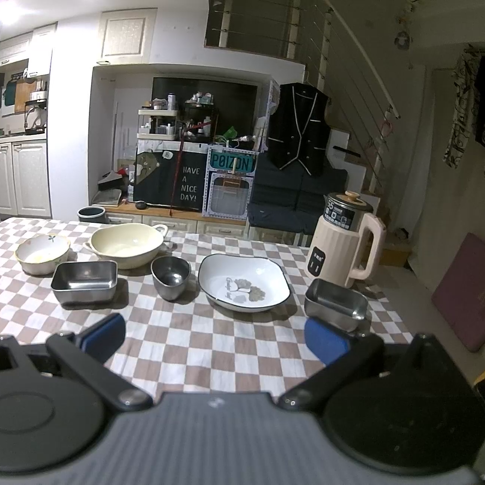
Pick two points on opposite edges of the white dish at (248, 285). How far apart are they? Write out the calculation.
Actual size ≈ 19.2 cm
Opposite edges: (198, 280), (289, 288)
Size in pixels = √((289 - 198)² + (288 - 280)²) = 91 px
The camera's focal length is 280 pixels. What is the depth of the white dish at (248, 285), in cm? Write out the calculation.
Depth = focal length × actual size / size in pixels = 280 × 19.2 / 91 = 59.1 cm
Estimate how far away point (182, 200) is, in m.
2.344
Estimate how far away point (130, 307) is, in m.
0.494
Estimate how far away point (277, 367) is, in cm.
40.6
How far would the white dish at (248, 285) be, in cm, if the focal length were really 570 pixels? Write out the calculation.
Depth = focal length × actual size / size in pixels = 570 × 19.2 / 91 = 120.3 cm
